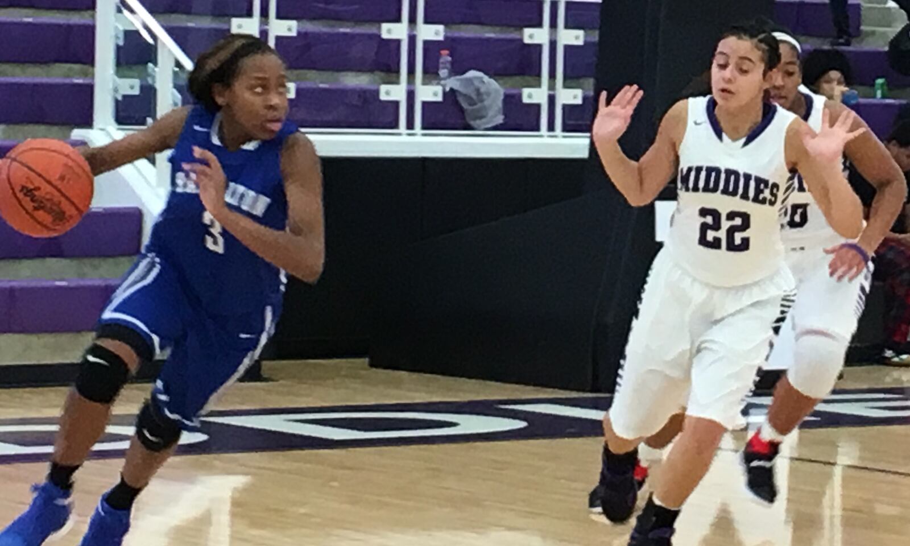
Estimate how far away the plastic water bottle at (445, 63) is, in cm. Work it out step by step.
Edge pixels: (444, 49), (444, 81)
True size ≈ 19.9 cm
Size in the image = 81 - 49 = 32 px
Focal length ≈ 1730 px
Distance = focal length · true size / size in the image = 1730 · 19.9 / 32 = 1075.8 cm
